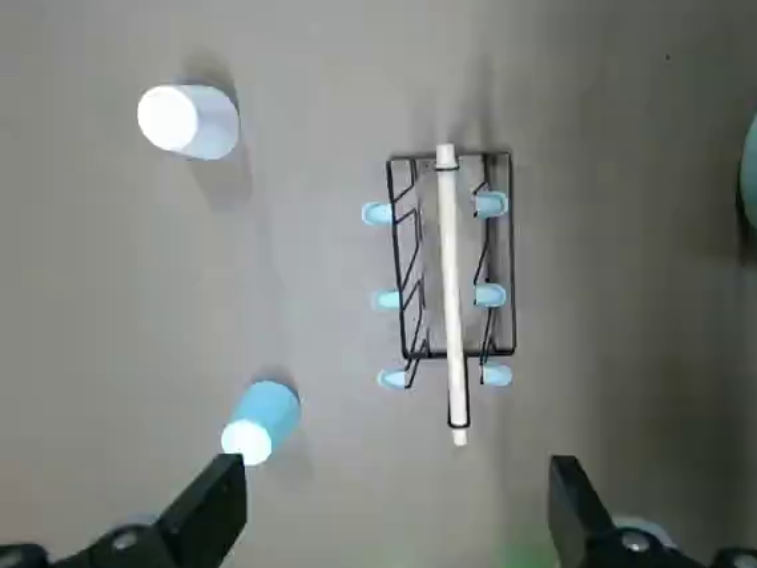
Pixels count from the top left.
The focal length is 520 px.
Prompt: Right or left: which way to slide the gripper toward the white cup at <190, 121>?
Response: Left.

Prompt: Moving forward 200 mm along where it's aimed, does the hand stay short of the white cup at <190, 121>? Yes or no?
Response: yes

